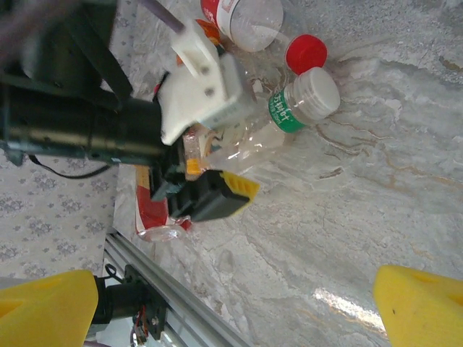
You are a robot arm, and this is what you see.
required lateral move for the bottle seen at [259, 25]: Right.
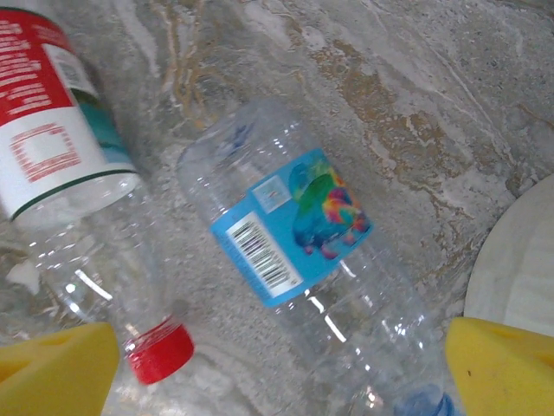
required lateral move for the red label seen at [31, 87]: Left.
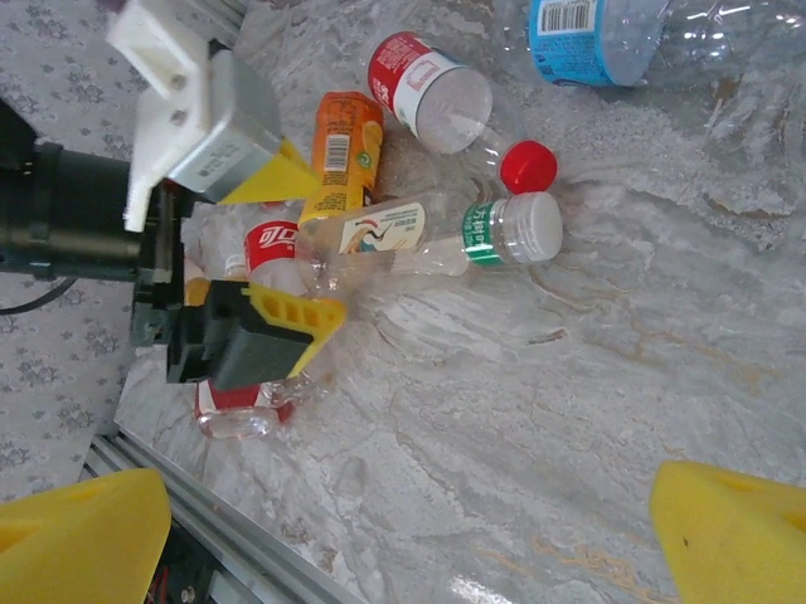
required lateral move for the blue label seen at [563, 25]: Right.
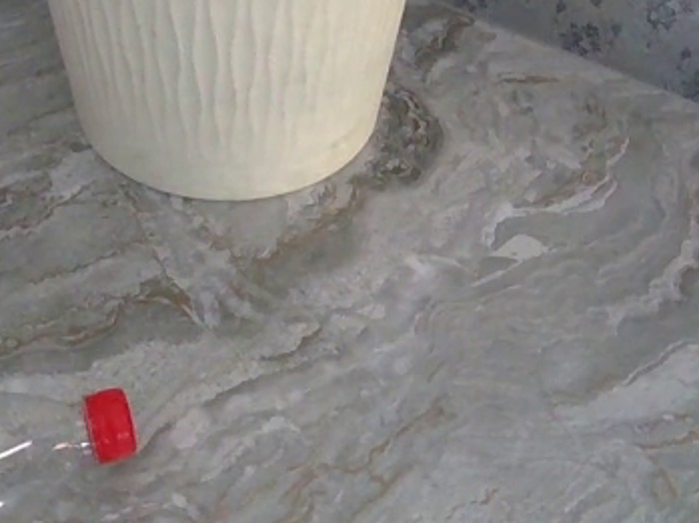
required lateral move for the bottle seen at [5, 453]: Left.
